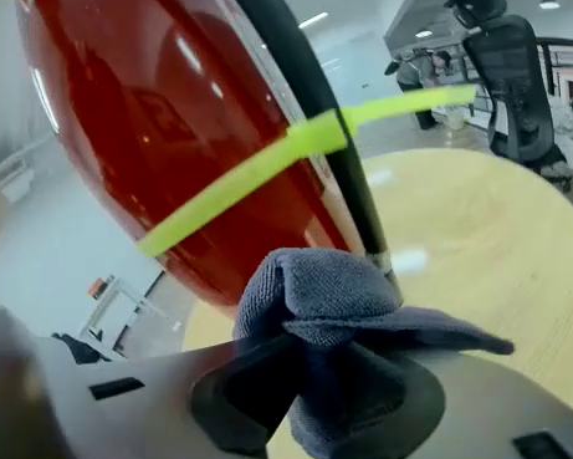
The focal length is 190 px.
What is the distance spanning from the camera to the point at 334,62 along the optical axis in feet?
13.057

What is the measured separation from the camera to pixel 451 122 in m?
1.742

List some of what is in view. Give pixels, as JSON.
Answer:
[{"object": "yellow-green strap", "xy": [275, 156]}, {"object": "red fire extinguisher", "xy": [137, 106]}, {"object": "grey-blue cloth", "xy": [331, 324]}, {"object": "black hose", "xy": [288, 69]}]

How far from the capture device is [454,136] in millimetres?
1688

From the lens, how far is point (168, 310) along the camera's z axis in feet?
7.636

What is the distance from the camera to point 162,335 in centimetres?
193.5

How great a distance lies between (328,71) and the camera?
417.4 centimetres

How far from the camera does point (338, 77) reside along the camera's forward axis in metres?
4.208
